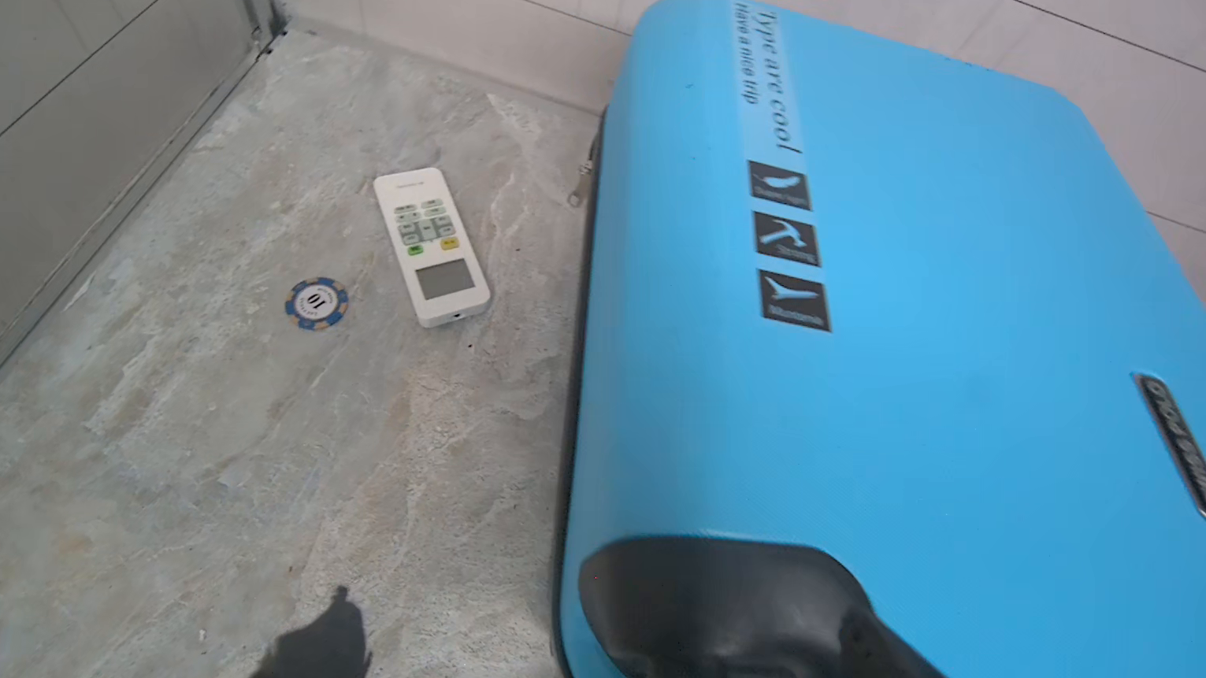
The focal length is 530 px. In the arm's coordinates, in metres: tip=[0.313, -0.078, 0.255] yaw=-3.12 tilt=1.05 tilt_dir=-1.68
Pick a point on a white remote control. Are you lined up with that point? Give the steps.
White remote control: at (434, 250)
Spot straight below the gripper: (497, 673)
Error right in the image ≈ -0.073 m
Error up in the image ≈ 0.255 m
Image right, in the arm's axes = (cos(yaw), sin(yaw)) = (cos(-3.12), sin(-3.12)) = (-1.000, -0.022)
Image up, in the arm's axes = (-sin(yaw), cos(yaw)) = (0.022, -1.000)
Move = error right · image right + error up · image up = -0.073 · (-1.000, -0.022) + 0.255 · (0.022, -1.000) = (0.079, -0.253) m
New position = tip + move = (0.313, -0.078) + (0.079, -0.253) = (0.392, -0.331) m
Distance to move = √(0.079² + (-0.253)²) = 0.265 m
Lined up (within 0.02 m)? 0.265 ≥ 0.02, so no
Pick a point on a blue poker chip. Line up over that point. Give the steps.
Blue poker chip: at (319, 297)
Spot straight below the gripper: (497, 673)
Error right in the image ≈ -0.146 m
Error up in the image ≈ 0.215 m
Image right, in the arm's axes = (cos(yaw), sin(yaw)) = (cos(-3.12), sin(-3.12)) = (-1.000, -0.022)
Image up, in the arm's axes = (-sin(yaw), cos(yaw)) = (0.022, -1.000)
Move = error right · image right + error up · image up = -0.146 · (-1.000, -0.022) + 0.215 · (0.022, -1.000) = (0.151, -0.212) m
New position = tip + move = (0.313, -0.078) + (0.151, -0.212) = (0.464, -0.290) m
Distance to move = √(0.151² + (-0.212)²) = 0.260 m
Lined up before the move (within 0.02 m)? 0.260 ≥ 0.02, so no
